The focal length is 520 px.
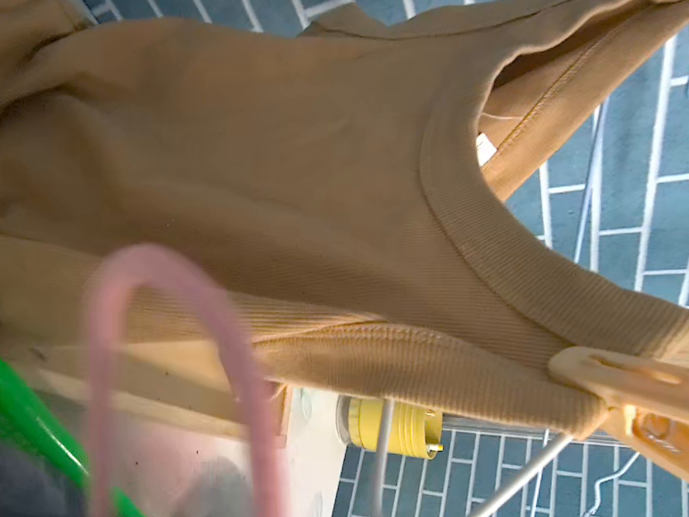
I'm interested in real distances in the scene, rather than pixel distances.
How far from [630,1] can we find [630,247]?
0.335 m

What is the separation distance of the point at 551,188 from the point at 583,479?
20.49 inches

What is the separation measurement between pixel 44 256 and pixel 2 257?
0.115ft

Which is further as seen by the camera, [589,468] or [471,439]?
[471,439]

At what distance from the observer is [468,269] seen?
20.5cm

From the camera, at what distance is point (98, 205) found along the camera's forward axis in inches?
11.72

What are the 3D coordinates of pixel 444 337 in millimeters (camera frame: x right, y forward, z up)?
(31, 177, -26)

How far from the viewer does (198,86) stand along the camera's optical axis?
359mm

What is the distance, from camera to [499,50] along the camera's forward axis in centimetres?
29.5

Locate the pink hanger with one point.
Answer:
(153, 258)

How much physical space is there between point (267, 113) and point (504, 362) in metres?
0.212

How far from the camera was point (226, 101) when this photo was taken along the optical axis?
13.53 inches

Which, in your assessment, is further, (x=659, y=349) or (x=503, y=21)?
(x=503, y=21)

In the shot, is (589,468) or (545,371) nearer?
(545,371)

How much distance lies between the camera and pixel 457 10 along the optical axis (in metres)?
0.342

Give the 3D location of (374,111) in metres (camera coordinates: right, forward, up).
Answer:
(0.012, 0.298, 0.068)

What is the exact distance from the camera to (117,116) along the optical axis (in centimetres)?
34.7

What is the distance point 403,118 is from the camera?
0.286 m
